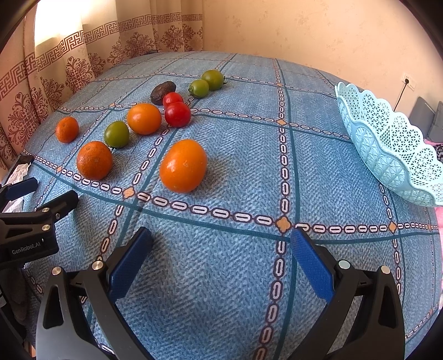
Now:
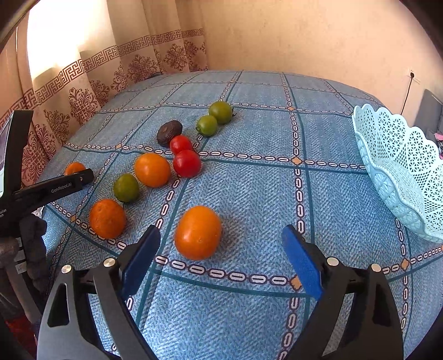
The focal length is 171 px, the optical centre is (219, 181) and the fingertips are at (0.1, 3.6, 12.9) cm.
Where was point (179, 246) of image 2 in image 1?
[163, 175]
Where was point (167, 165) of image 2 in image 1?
[158, 115]
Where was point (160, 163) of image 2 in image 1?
[151, 113]
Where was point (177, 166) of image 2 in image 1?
[168, 115]
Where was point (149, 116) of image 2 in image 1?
[144, 82]
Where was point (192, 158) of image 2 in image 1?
[183, 109]
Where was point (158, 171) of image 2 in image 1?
[149, 119]
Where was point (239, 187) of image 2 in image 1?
[226, 136]
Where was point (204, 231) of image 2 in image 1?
[190, 157]
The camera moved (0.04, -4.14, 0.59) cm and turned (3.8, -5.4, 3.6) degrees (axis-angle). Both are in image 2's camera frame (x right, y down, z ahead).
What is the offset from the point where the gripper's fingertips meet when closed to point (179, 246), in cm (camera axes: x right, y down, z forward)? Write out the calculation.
Same point in image 1: (163, 175)
Lens distortion: too large to triangulate
Estimated depth: about 11.2 cm
Right of the camera: about -2.8 cm
Down from the camera: about 4.6 cm
Offset = (right, down, depth) - fingertips = (-2.8, 4.6, 11.2) - (0.1, 3.6, 12.9) = (-2.9, 1.0, -1.7) cm
Between the fingers? maybe
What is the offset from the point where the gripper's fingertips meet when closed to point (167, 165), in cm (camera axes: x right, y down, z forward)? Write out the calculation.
Same point in image 1: (158, 115)
Lens distortion: too large to triangulate
Estimated depth: about 17.1 cm
Right of the camera: about -5.5 cm
Down from the camera: about -1.7 cm
Offset = (right, down, depth) - fingertips = (-5.5, -1.7, 17.1) - (0.1, 3.6, 12.9) = (-5.6, -5.3, 4.2) cm
Between the fingers? no
